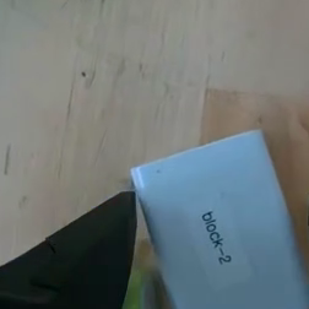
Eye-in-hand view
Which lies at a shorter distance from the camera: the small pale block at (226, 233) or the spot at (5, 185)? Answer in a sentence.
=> Comparing the small pale block at (226, 233) and the spot at (5, 185), the smaller distance from the camera belongs to the small pale block at (226, 233).
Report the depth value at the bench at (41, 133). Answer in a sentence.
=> Along the camera's viewing axis, the bench at (41, 133) is 12.4 cm out.
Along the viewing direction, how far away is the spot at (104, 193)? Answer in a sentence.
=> The picture puts the spot at (104, 193) at a depth of 12.2 cm.
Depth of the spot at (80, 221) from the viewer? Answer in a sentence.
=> From the lens, the spot at (80, 221) is about 8.6 cm away.
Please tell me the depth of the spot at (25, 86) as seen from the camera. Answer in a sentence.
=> The picture puts the spot at (25, 86) at a depth of 12.5 cm.
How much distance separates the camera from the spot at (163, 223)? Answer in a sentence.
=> From the lens, the spot at (163, 223) is about 10.3 cm away.
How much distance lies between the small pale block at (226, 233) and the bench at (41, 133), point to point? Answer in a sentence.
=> Between the small pale block at (226, 233) and the bench at (41, 133), the distance is 6.4 cm.
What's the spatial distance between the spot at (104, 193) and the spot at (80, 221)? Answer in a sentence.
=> The straight-line distance between the spot at (104, 193) and the spot at (80, 221) is 3.6 cm.
